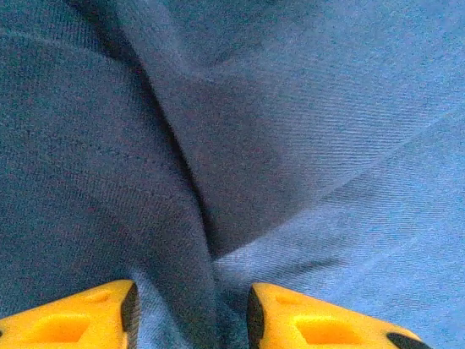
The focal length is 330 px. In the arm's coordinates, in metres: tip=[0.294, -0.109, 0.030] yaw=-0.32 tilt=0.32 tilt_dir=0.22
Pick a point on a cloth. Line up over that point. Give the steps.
Cloth: pixel (196, 250)
Going straight down, the gripper lands at: (193, 298)
Gap right in the picture ≈ 0.002 m
Gap up in the picture ≈ 0.013 m
Picture right, in the arm's axes = (cos(yaw), sin(yaw)) = (cos(-0.32), sin(-0.32)) = (0.949, -0.315)
Picture up, in the arm's axes = (-sin(yaw), cos(yaw)) = (0.315, 0.949)
Move = gap right * picture right + gap up * picture up = 0.002 * (0.949, -0.315) + 0.013 * (0.315, 0.949) = (0.006, 0.012) m
Goal = tip + move = (0.294, -0.109) + (0.006, 0.012) = (0.300, -0.097) m
Length of the move = sqrt(0.006^2 + 0.012^2) = 0.013 m
Lined up before moving (within 0.02 m)? 0.013 < 0.02, so yes
